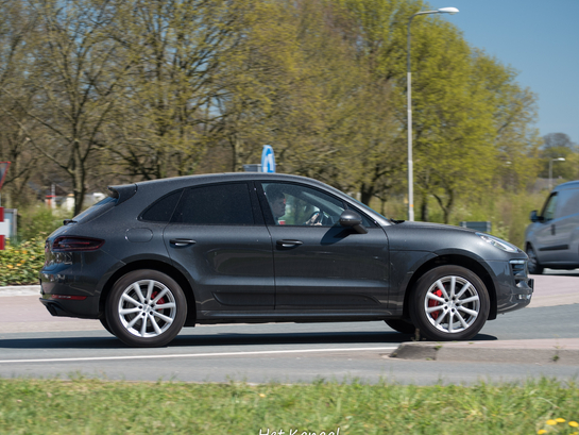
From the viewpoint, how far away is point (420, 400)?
180 inches

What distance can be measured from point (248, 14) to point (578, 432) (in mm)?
20486

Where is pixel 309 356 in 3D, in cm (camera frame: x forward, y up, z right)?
(688, -123, 18)

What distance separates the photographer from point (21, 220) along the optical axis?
2918 cm

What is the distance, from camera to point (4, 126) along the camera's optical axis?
101 feet

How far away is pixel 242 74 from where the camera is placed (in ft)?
75.1

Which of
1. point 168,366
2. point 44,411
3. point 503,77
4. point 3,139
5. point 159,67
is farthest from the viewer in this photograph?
point 503,77

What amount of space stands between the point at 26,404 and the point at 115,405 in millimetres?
537

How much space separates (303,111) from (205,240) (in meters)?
17.9

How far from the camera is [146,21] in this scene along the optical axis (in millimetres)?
22882

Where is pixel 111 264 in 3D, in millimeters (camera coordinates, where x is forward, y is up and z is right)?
(7175, -428, -1633)

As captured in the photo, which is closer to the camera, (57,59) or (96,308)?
(96,308)

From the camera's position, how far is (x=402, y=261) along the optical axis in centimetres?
739

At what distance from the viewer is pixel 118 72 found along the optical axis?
23.4m

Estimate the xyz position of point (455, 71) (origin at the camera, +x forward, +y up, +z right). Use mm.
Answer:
(36168, 6748, 7684)

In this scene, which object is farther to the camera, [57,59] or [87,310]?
[57,59]

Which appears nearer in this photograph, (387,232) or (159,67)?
(387,232)

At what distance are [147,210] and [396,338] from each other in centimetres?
287

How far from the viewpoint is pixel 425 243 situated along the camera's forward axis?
7.41m

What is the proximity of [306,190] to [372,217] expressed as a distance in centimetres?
68

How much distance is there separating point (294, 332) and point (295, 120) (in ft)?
54.7

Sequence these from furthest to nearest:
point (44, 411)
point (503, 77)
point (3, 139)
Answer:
point (503, 77) → point (3, 139) → point (44, 411)

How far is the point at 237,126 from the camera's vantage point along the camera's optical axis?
77.1ft
